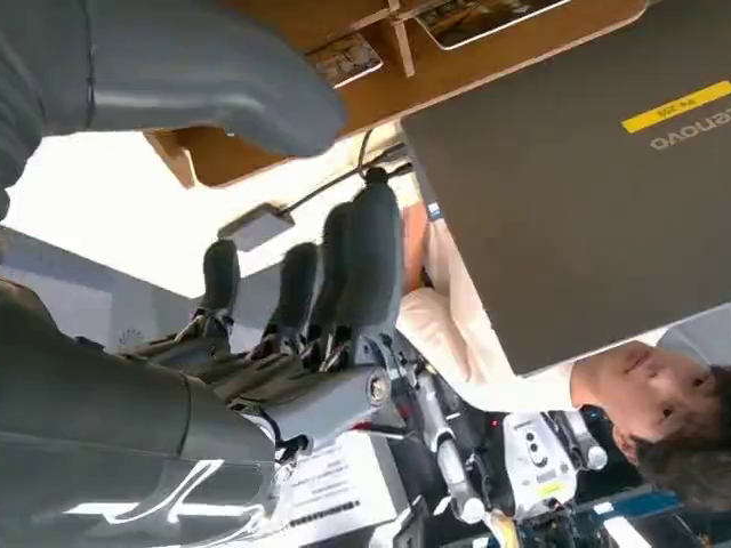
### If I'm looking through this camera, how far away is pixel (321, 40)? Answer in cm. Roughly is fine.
Around 18 centimetres

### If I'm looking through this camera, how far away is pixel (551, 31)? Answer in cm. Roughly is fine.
Around 20 centimetres

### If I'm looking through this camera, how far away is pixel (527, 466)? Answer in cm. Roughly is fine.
Around 186 centimetres

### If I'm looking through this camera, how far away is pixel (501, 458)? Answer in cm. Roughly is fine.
Around 190 centimetres

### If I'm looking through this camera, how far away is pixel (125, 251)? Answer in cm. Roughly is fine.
Around 49 centimetres

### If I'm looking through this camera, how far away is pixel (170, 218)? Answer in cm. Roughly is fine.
Around 47 centimetres

